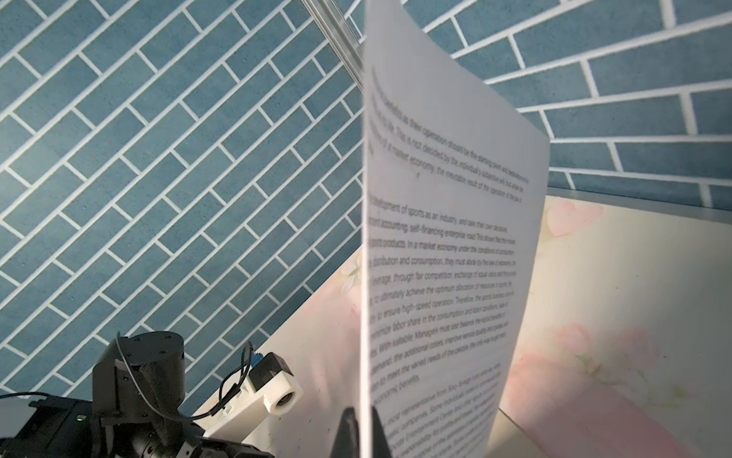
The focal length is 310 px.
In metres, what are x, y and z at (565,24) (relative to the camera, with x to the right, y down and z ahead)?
(0.167, -0.161, 0.276)

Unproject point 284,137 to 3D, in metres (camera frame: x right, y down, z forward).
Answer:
(-0.150, -0.156, 0.576)

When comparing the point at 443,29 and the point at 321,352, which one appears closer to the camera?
the point at 443,29

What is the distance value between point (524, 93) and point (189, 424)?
0.47 metres

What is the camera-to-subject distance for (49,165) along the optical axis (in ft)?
1.51

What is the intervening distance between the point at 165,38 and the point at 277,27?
0.17 m

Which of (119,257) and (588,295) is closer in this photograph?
(588,295)

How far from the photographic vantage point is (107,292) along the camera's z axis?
0.52 m

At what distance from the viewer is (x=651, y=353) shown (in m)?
0.22

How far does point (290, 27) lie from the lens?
1.789 ft

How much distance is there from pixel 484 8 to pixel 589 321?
293 millimetres

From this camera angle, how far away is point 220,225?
566 millimetres

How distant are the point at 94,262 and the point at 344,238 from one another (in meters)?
0.44

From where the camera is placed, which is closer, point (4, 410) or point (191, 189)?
point (4, 410)

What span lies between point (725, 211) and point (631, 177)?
0.07 meters

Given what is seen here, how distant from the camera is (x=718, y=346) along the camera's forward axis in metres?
0.20

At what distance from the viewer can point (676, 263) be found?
249mm

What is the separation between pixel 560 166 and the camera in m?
0.39

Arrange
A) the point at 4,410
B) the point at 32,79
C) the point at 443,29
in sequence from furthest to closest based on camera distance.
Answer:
the point at 32,79 > the point at 443,29 > the point at 4,410

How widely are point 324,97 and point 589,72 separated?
16.48 inches

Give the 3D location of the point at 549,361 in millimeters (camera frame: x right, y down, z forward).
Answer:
(147, 100, 251)

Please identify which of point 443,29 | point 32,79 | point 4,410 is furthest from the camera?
point 32,79

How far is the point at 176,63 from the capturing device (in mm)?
495
